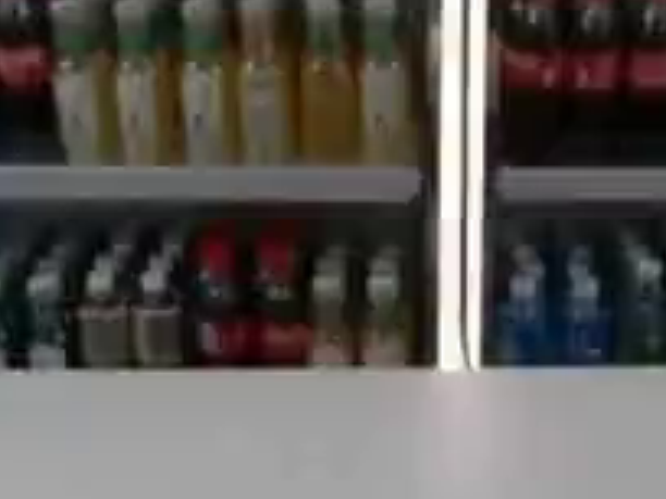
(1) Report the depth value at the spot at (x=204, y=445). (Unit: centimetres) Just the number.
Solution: 54.7
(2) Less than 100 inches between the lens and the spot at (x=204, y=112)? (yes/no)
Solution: Yes.
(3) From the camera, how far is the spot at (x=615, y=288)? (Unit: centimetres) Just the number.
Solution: 139.2
